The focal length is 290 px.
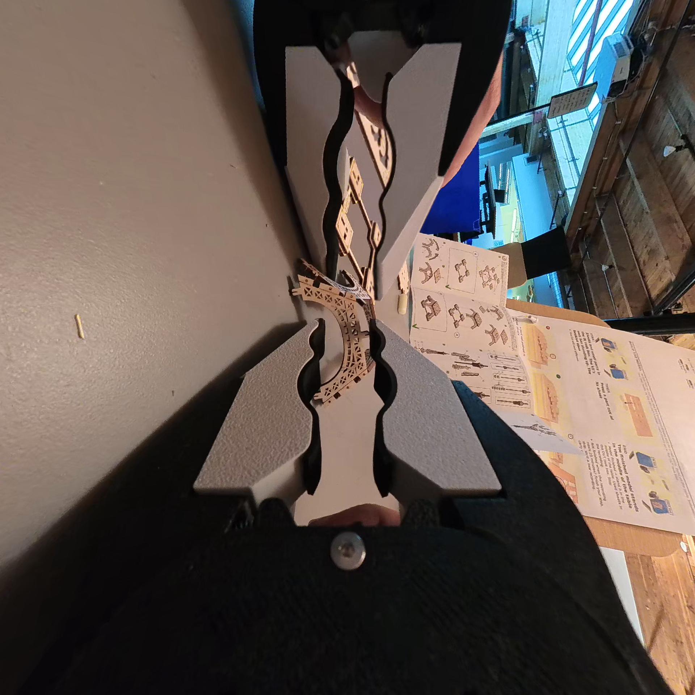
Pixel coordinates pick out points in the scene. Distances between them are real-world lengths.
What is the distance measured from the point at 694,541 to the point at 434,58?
5.922 m

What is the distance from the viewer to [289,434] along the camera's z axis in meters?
0.075

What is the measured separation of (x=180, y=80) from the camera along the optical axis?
9.5 centimetres

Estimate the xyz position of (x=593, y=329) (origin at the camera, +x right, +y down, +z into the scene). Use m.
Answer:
(0.403, -0.030, 0.479)

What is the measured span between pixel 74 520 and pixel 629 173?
686.8 cm

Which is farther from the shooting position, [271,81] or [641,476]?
[641,476]

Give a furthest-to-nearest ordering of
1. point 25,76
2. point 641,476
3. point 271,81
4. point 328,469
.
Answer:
point 641,476 → point 328,469 → point 271,81 → point 25,76

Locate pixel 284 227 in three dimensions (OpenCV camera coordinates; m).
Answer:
(-0.031, -0.059, 0.145)

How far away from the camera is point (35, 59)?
6.2cm

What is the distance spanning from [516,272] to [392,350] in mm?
2077

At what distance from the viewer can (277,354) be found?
0.344ft

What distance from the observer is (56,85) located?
6.5cm

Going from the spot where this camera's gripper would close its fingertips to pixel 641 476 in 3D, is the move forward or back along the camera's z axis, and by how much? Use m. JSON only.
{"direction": "forward", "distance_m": 0.214}

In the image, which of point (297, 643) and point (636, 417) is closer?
point (297, 643)

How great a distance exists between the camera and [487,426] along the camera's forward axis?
0.078 metres

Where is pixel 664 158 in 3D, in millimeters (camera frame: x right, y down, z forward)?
(4259, -2542, 3919)

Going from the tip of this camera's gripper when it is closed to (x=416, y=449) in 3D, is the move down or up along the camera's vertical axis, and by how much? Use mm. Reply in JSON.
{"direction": "down", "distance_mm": 39}

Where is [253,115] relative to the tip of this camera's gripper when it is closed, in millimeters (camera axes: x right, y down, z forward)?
(-41, -88, -24)

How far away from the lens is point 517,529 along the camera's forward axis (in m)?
0.056

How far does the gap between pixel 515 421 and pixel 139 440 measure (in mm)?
377

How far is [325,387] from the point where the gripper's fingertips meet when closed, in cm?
3.7

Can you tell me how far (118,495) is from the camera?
71 millimetres

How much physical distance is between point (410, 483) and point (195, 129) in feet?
0.423

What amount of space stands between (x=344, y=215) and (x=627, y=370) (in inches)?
20.11

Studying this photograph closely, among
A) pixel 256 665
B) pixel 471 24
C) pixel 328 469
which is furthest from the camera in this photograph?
pixel 328 469

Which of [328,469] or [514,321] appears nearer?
[328,469]

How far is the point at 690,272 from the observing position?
10.653 feet
